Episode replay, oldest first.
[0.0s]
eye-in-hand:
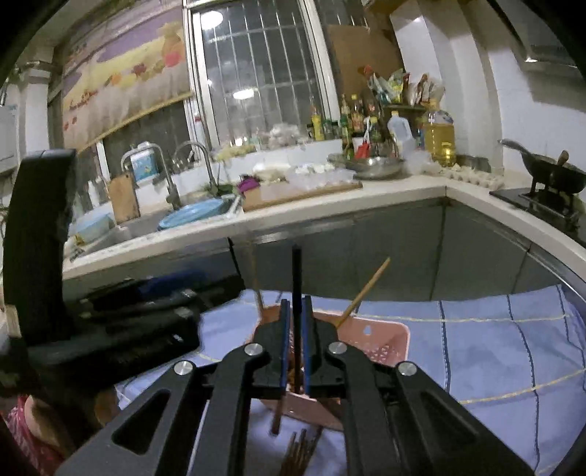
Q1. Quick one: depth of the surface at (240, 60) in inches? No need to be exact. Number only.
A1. 38

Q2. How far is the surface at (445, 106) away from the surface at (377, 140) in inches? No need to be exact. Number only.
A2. 16

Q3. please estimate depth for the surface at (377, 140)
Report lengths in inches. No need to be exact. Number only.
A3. 35

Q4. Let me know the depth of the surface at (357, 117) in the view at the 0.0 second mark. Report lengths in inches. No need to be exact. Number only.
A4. 40

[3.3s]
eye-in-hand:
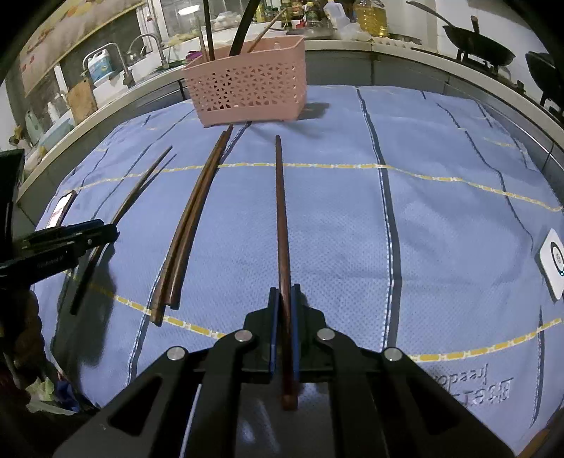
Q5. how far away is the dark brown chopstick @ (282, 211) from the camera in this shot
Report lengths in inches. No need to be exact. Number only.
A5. 6

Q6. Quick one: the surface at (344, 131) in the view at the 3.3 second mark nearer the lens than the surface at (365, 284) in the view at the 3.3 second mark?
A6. No

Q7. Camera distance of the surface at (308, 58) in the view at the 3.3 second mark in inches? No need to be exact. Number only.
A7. 22

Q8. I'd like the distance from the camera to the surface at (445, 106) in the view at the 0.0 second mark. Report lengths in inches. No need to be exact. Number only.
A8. 29

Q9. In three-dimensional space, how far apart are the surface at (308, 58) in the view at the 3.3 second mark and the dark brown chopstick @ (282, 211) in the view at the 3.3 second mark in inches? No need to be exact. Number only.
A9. 30

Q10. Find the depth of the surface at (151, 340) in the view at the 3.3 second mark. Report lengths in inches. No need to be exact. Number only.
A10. 5

